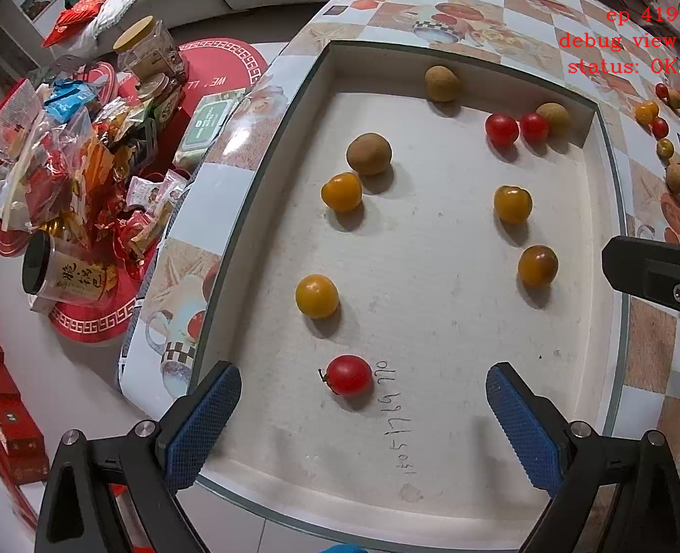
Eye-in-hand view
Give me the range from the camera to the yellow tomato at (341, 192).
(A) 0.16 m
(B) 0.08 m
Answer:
(A)
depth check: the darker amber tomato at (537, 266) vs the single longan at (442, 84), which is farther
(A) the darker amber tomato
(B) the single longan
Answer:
(B)
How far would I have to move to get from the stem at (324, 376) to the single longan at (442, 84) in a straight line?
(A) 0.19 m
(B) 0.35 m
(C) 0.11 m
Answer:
(A)
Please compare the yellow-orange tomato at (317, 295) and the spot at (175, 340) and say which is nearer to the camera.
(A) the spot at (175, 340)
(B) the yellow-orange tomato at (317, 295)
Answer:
(B)
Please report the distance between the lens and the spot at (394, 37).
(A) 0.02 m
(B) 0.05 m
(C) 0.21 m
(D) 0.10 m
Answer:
(C)
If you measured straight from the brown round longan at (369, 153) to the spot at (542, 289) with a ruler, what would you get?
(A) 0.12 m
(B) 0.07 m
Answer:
(A)
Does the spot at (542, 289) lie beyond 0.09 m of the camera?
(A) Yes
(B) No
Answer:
(A)
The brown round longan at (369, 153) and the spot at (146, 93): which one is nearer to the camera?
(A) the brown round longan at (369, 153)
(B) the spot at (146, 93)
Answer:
(A)
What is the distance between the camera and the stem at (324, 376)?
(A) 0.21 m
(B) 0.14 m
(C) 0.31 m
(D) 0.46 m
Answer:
(B)
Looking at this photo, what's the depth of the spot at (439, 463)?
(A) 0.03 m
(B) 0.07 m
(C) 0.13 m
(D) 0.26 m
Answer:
(C)
